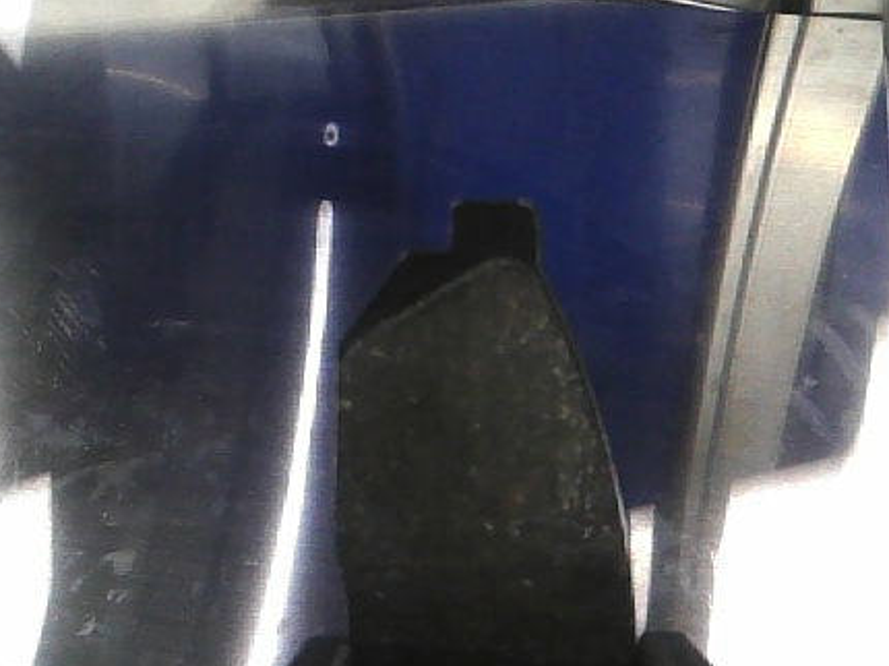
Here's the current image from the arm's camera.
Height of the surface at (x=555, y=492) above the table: 8.8 inches
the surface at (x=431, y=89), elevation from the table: 0.0 inches
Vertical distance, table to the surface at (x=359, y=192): 0.0 inches
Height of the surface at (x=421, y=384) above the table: 9.1 inches
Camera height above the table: 12.7 inches
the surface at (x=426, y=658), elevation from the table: 8.4 inches
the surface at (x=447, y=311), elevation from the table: 9.3 inches
